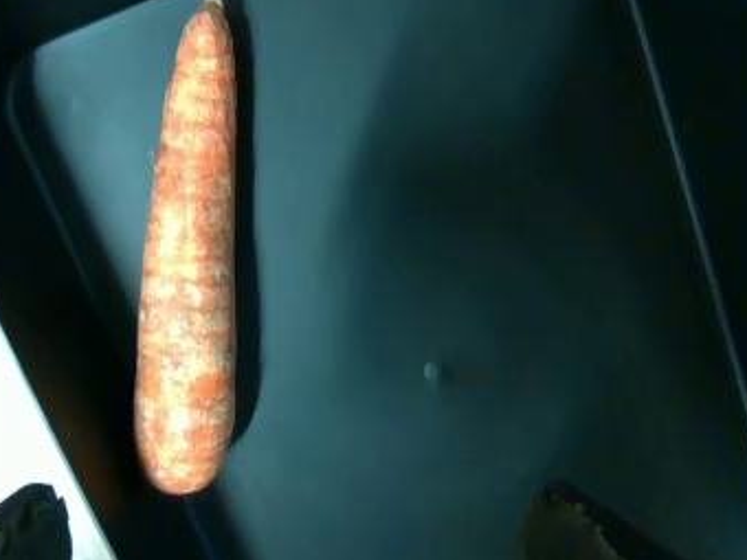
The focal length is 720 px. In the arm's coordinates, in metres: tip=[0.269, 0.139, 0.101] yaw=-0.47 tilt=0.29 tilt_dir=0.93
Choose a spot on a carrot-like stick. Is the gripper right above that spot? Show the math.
Carrot-like stick: pixel (187, 258)
Spot straight below the gripper: (265, 319)
Error right in the image ≈ -0.020 m
Error up in the image ≈ 0.021 m
Image right, in the arm's axes = (cos(yaw), sin(yaw)) = (cos(-0.47), sin(-0.47)) = (0.892, -0.453)
Image up, in the arm's axes = (-sin(yaw), cos(yaw)) = (0.453, 0.892)
Move = error right × image right + error up × image up = -0.020 × (0.892, -0.453) + 0.021 × (0.453, 0.892) = (-0.008, 0.028) m
Target = tip + move = (0.269, 0.139) + (-0.008, 0.028) = (0.261, 0.167) m
Distance to move = √((-0.008)² + 0.028²) = 0.029 m
Lined up (within 0.02 m)? 0.029 ≥ 0.02, so no
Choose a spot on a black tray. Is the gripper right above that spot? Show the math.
Black tray: pixel (486, 323)
Spot straight below the gripper: (265, 319)
Error right in the image ≈ 0.064 m
Error up in the image ≈ -0.001 m
Image right, in the arm's axes = (cos(yaw), sin(yaw)) = (cos(-0.47), sin(-0.47)) = (0.892, -0.453)
Image up, in the arm's axes = (-sin(yaw), cos(yaw)) = (0.453, 0.892)
Move = error right × image right + error up × image up = 0.064 × (0.892, -0.453) + (-0.001) × (0.453, 0.892) = (0.057, -0.030) m
Target = tip + move = (0.269, 0.139) + (0.057, -0.030) = (0.326, 0.109) m
Distance to move = √(0.057² + (-0.030)²) = 0.064 m
Lined up (within 0.02 m)? 0.064 ≥ 0.02, so no
